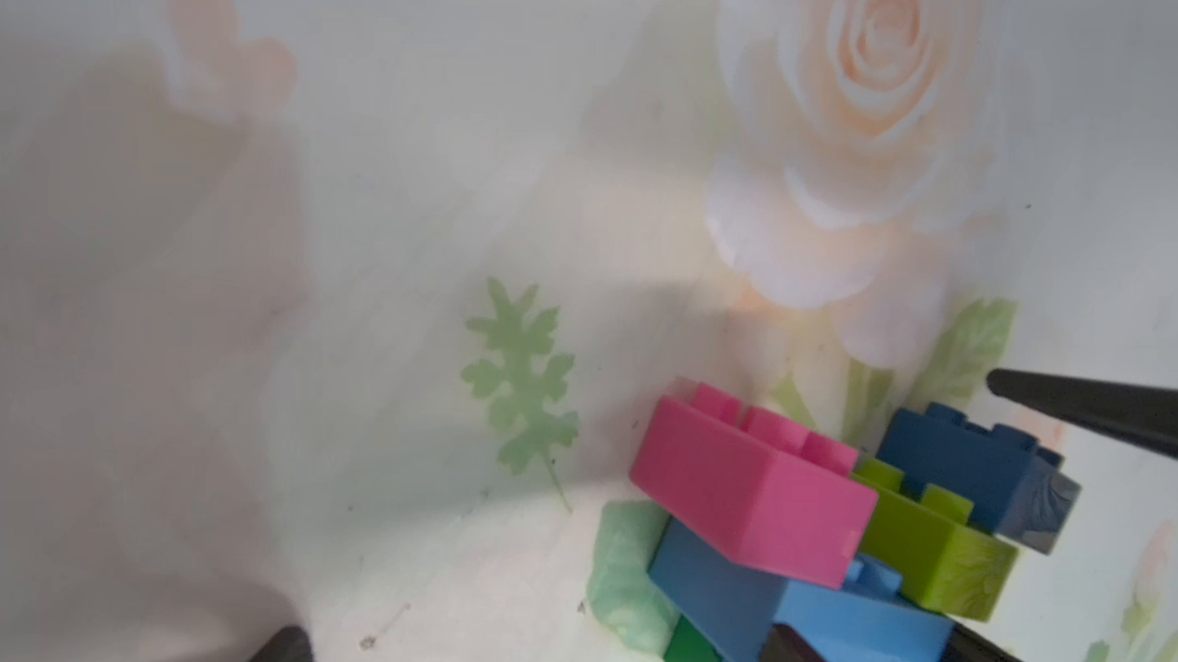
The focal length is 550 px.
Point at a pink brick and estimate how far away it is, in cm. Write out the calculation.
Pixel: (755, 485)
Endpoints: (724, 555), (782, 418)
Span in pixels = sqrt((782 - 724)^2 + (555 - 418)^2) = 149 px
Actual span: about 2.7 cm
Distance from the camera = focal length * actual span / span in pixels = 550 * 2.7 / 149 = 10.0 cm
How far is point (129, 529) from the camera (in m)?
0.08
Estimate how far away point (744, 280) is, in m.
0.12
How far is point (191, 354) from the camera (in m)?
0.08
